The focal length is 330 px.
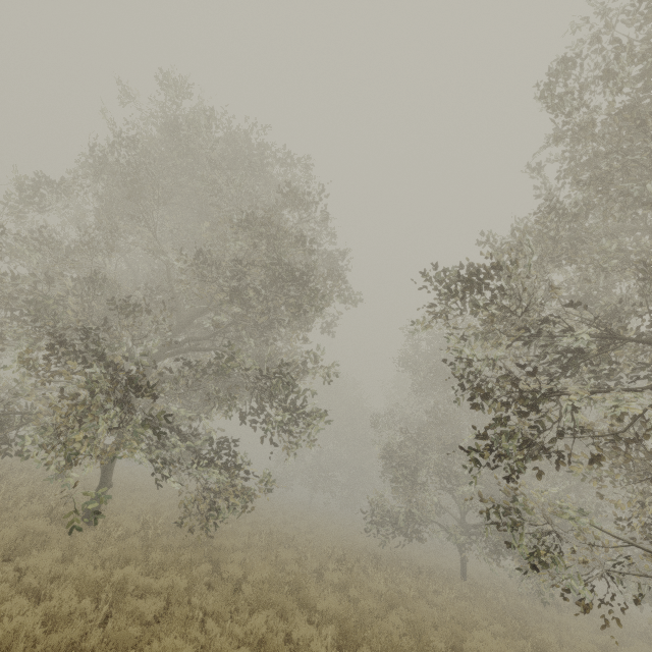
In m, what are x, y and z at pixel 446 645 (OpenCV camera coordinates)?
(2.81, 7.44, 7.59)

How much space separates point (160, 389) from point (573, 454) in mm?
9621

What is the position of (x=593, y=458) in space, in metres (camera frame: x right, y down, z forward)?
(3.81, 1.90, 4.65)

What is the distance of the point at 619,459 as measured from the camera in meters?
7.19

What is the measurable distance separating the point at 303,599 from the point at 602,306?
9841 millimetres

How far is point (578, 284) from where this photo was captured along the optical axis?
8984 mm

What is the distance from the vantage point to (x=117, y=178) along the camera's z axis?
40.5 ft

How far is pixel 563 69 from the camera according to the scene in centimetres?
609

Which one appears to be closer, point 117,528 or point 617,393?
point 617,393

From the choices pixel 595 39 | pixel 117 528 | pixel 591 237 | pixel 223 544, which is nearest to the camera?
pixel 595 39

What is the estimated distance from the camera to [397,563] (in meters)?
15.2

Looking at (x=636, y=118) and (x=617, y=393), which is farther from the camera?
(x=636, y=118)

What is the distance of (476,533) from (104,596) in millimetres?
16736

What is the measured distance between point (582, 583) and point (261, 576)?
7.25 m

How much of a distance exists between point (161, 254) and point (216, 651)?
41.4 ft

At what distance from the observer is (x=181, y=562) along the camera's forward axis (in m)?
8.66

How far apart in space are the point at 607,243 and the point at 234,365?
340 inches

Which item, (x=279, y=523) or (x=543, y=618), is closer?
(x=543, y=618)

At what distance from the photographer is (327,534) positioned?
1981cm

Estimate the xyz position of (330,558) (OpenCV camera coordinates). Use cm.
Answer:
(18, 918, 1285)

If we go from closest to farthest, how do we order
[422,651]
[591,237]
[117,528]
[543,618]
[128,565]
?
[422,651] < [128,565] < [591,237] < [117,528] < [543,618]

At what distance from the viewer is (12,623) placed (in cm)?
420
